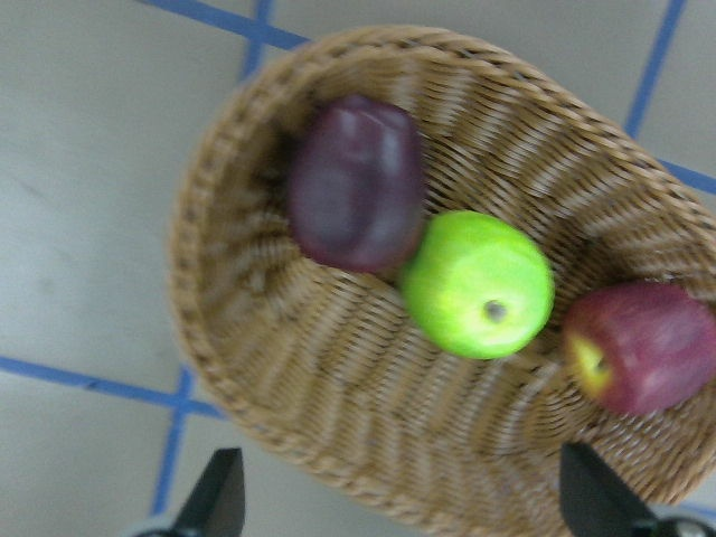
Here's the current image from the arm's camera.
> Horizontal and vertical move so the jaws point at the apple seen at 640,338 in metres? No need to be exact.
You'd go 0.14 m to the right and 0.01 m up.
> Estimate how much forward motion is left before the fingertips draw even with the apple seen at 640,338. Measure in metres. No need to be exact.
0.13 m more.
